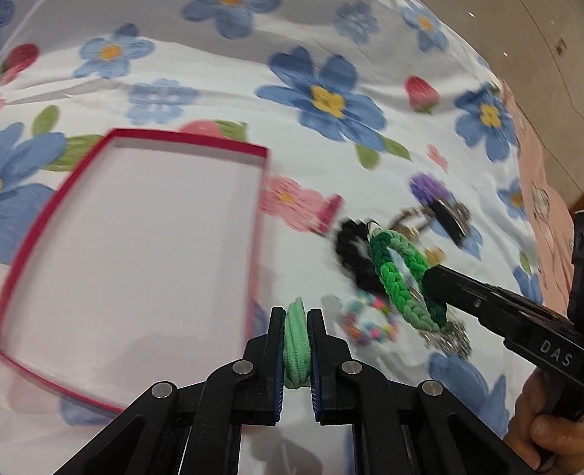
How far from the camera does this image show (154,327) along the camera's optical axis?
0.556 feet

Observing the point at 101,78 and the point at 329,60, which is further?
the point at 329,60

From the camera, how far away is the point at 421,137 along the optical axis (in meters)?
0.575

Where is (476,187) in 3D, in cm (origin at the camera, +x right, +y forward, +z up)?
(50.4, 58.8, 14.3)

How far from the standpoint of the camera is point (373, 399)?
6.4cm

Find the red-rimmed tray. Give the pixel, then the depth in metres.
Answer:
(261, 191), 0.287 metres

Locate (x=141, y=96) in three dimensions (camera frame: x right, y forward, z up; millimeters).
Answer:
(-231, 316, 218)

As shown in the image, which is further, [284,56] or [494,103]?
[494,103]

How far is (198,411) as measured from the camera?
0.195 ft

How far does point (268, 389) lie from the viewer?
0.073 meters

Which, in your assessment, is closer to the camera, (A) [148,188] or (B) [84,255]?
(B) [84,255]

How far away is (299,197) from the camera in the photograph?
0.306m

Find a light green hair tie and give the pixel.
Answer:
(296, 340)

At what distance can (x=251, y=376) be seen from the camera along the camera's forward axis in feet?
0.251

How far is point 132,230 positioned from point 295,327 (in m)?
0.192

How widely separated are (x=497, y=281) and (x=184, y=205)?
1.651ft

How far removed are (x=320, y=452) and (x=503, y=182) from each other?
2.575ft

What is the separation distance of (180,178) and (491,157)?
0.776 m

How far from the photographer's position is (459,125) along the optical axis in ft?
1.906
